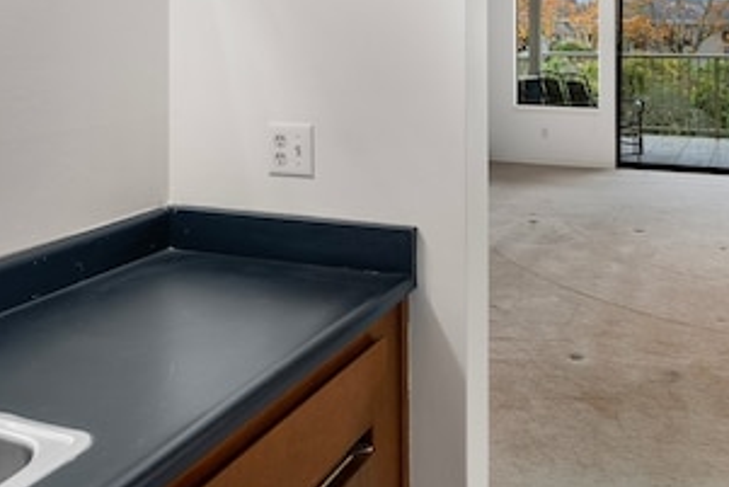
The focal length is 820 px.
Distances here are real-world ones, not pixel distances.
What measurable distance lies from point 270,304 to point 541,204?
17.5 ft

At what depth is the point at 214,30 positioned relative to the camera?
1.78 meters

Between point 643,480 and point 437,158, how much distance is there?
1512mm

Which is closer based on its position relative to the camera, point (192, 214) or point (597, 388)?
point (192, 214)

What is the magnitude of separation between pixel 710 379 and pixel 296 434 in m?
2.45

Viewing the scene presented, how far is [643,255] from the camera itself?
5.01 metres

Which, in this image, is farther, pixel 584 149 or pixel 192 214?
pixel 584 149

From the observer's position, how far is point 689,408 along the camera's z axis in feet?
9.78

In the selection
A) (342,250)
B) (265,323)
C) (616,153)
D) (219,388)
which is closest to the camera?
(219,388)

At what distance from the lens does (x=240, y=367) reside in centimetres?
123

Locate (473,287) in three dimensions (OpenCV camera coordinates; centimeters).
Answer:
(22, 8, 161)

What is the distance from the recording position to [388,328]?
1.56 m

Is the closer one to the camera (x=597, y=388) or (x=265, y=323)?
(x=265, y=323)

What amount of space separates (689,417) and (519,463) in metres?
0.70

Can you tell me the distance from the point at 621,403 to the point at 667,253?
2269mm

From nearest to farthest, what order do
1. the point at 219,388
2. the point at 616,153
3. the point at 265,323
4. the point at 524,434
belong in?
1. the point at 219,388
2. the point at 265,323
3. the point at 524,434
4. the point at 616,153

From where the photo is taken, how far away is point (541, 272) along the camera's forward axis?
15.6ft

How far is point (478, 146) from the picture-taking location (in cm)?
162

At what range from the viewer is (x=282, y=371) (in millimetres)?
1213

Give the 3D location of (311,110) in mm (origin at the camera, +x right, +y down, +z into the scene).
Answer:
(-103, -272, 1690)

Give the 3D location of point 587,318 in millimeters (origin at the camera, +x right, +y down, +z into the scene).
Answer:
(1097, 369, 3971)

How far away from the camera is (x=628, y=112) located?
838cm

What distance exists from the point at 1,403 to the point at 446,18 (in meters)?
0.93
